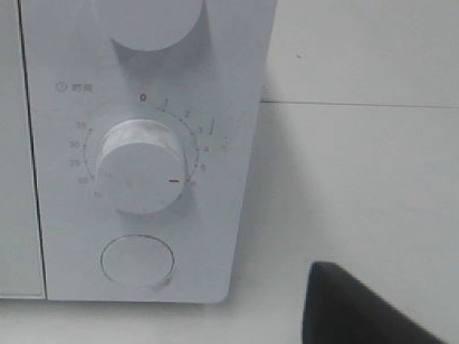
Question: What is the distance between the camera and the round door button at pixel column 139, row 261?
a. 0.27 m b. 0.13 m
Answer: a

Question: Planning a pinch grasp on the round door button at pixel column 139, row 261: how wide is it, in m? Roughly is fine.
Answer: 0.04 m.

